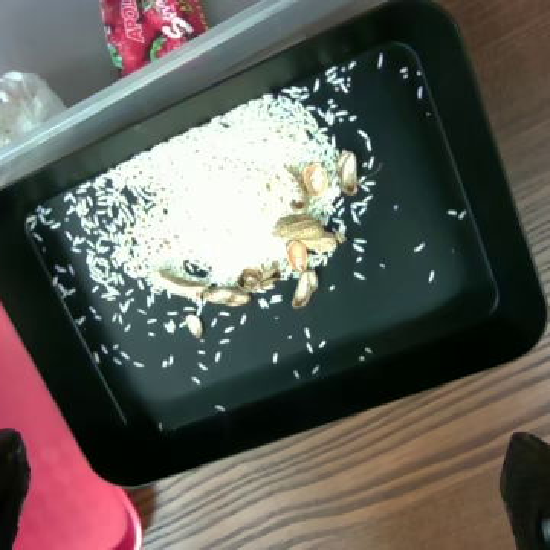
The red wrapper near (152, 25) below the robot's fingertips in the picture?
no
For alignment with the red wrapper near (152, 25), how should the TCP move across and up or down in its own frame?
left 6.0 cm / up 8.2 cm
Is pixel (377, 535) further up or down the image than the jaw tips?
down
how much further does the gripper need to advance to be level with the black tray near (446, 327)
approx. 18.3 cm
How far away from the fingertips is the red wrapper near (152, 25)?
approx. 24.0 cm
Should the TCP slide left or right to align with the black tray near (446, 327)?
right
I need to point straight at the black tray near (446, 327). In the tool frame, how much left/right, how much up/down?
right 10.7 cm / down 8.0 cm
